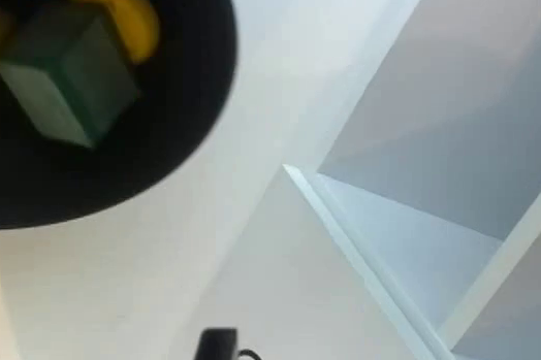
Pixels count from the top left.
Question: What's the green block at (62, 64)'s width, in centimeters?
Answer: About 4.4 cm, judging by the image.

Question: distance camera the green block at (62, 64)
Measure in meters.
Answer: I'd say 0.270 m.

